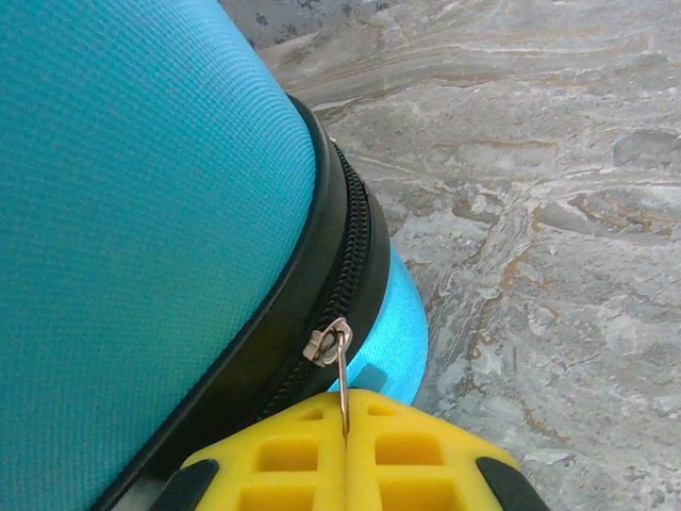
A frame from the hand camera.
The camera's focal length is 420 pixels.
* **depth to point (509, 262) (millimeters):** 193
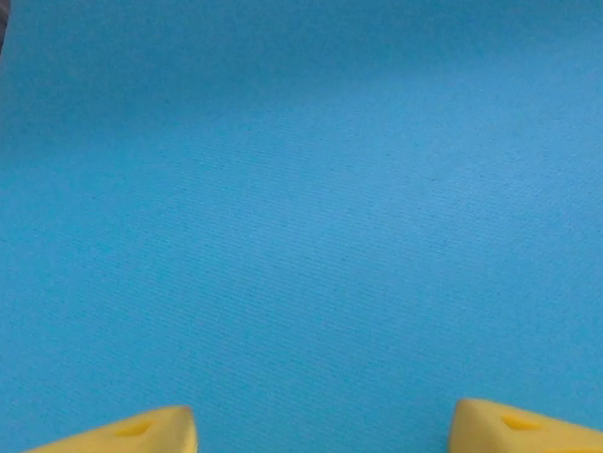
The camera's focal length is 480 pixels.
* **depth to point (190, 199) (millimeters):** 143
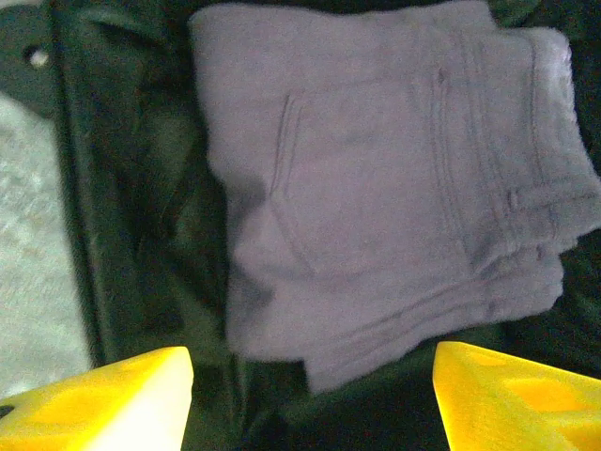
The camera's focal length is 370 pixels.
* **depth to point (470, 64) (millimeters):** 252
